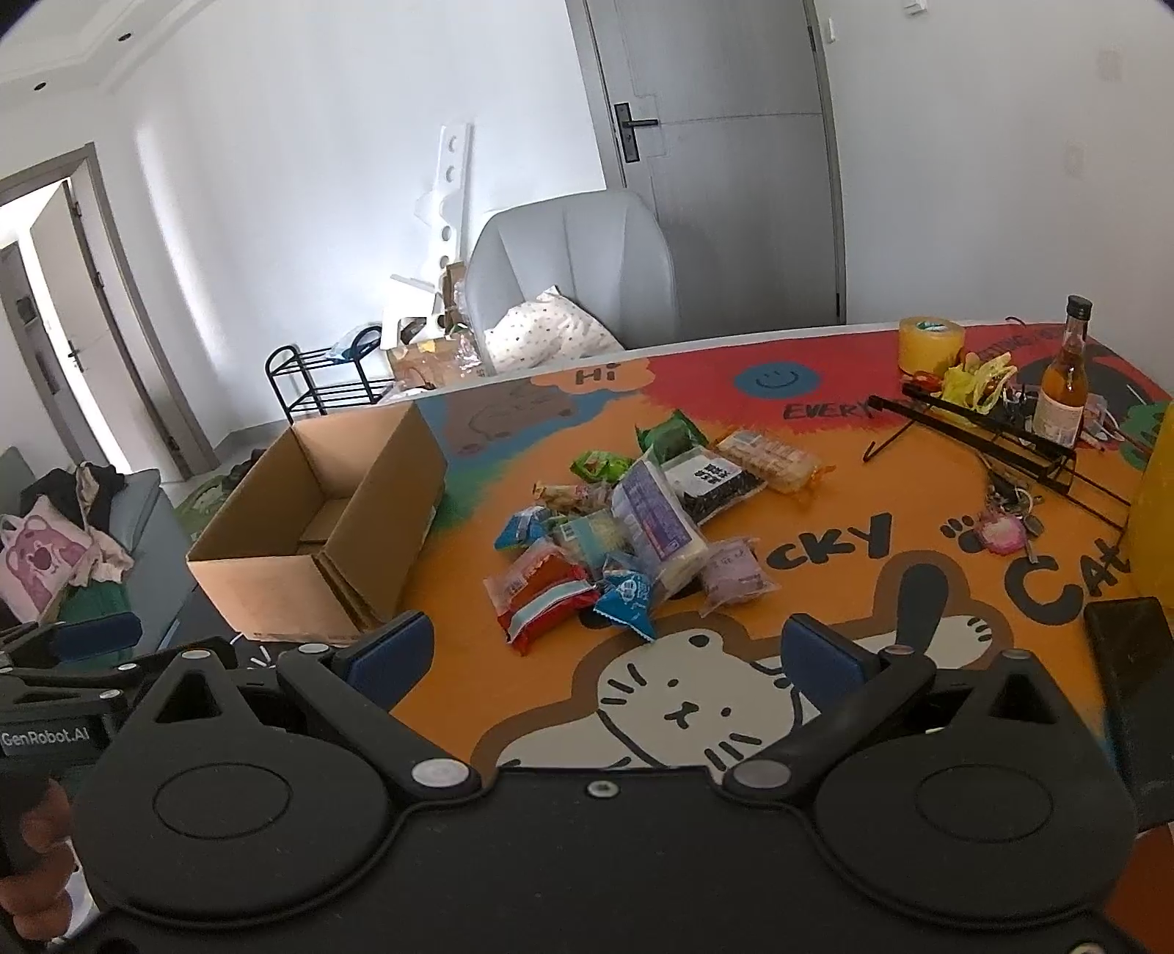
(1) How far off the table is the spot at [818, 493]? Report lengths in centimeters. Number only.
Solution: 0
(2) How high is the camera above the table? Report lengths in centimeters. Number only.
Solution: 29
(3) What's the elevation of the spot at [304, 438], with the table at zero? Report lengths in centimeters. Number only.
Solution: 9
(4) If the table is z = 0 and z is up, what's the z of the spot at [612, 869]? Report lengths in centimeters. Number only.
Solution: 23
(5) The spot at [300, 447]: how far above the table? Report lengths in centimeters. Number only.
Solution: 8
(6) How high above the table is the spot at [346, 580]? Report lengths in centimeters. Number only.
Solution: 7
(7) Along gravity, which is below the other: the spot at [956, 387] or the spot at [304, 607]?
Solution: spot at [956, 387]
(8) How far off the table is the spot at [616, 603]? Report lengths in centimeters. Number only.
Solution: 3
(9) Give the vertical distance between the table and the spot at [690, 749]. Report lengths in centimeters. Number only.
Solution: 0
